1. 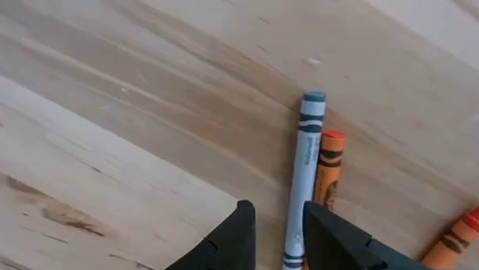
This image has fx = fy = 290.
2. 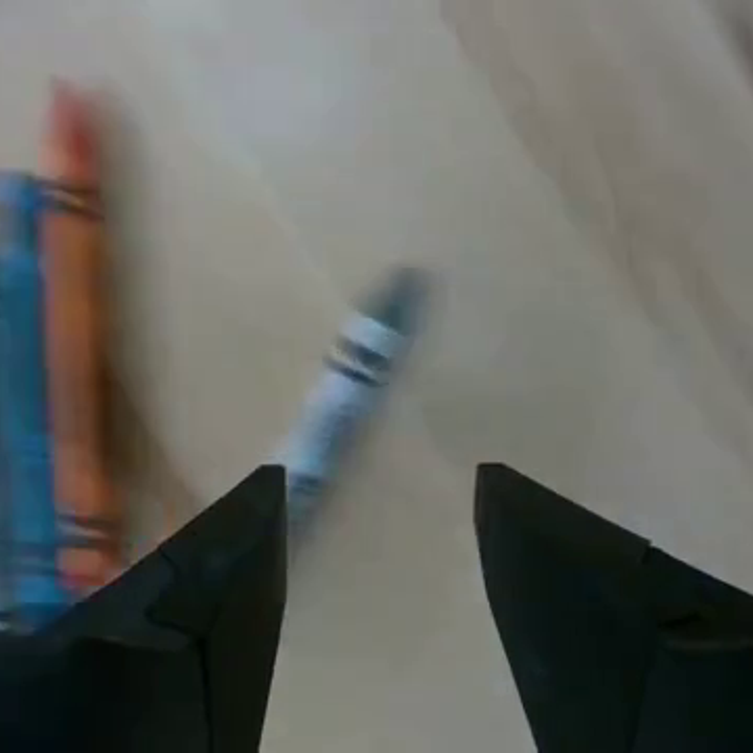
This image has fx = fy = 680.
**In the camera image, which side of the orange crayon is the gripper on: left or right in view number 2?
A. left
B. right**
B. right

